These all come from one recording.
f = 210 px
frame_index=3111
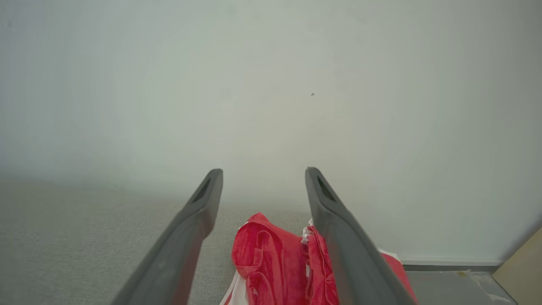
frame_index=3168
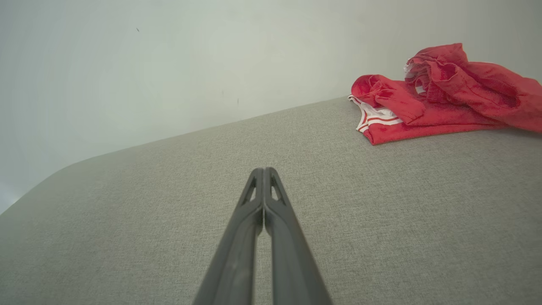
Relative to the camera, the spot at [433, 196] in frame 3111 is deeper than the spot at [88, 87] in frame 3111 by 15.7 cm.
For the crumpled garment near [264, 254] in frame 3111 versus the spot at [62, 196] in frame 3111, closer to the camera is the crumpled garment near [264, 254] in frame 3111.
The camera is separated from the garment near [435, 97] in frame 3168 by 26.5 cm.
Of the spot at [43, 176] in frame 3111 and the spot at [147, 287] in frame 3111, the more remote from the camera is the spot at [43, 176] in frame 3111.
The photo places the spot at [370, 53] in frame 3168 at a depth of 53.0 cm.
